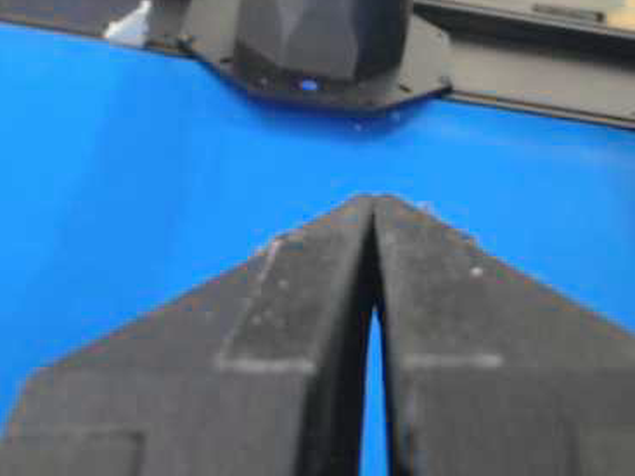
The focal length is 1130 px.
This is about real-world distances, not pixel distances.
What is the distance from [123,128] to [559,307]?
2.079ft

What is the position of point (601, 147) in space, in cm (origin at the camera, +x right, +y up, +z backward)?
(20.5, 6.5, -80.1)

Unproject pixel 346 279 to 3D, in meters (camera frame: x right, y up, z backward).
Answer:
(0.003, -0.004, -0.116)

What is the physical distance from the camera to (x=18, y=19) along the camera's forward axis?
80.8 centimetres

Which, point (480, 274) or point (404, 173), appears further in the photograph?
point (404, 173)

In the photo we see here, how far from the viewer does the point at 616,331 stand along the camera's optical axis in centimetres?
10.1

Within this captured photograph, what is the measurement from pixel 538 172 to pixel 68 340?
0.35 meters

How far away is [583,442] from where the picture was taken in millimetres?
80

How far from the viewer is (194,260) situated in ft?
2.06

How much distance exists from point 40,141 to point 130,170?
2.31 inches

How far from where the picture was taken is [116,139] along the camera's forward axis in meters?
0.71

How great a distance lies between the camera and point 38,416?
0.275ft

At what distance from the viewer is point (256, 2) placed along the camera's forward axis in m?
0.78

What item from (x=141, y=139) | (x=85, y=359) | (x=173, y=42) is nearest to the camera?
(x=85, y=359)

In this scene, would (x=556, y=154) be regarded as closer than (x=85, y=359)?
No

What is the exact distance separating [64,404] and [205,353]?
0.047ft

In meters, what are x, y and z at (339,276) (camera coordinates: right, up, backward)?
(0.002, -0.004, -0.117)

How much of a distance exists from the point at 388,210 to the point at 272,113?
2.048ft

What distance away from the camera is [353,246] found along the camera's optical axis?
12.9 cm

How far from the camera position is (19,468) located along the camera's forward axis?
3.19 inches

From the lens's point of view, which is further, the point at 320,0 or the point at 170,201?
the point at 320,0

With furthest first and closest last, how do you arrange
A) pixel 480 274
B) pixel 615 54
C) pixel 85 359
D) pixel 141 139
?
pixel 615 54
pixel 141 139
pixel 480 274
pixel 85 359

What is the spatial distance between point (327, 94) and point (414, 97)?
2.49 inches
